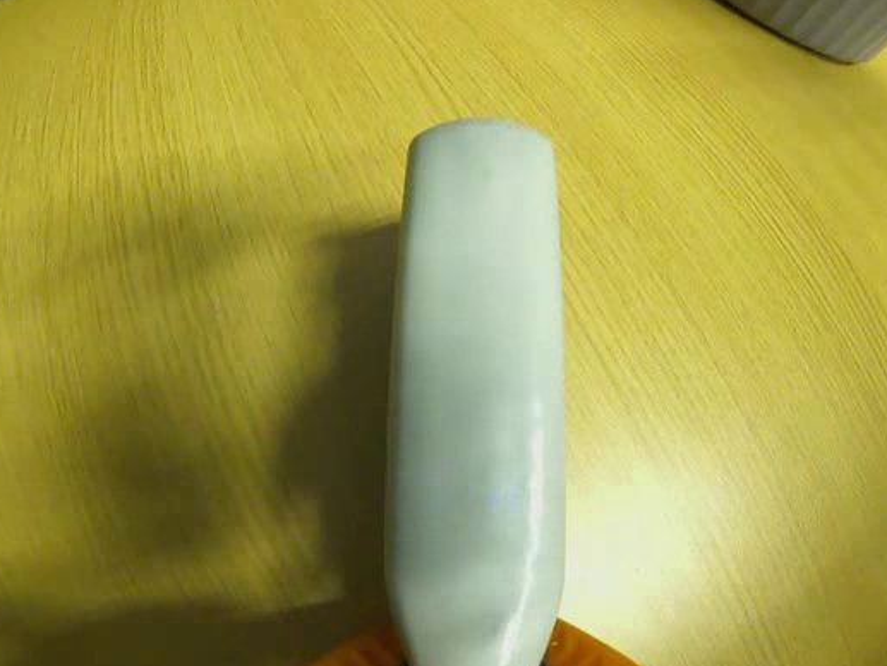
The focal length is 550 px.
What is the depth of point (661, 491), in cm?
15.8
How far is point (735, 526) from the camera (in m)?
0.158
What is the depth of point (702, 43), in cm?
22.6
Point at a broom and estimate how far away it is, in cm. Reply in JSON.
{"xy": [476, 399], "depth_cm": 10.1}
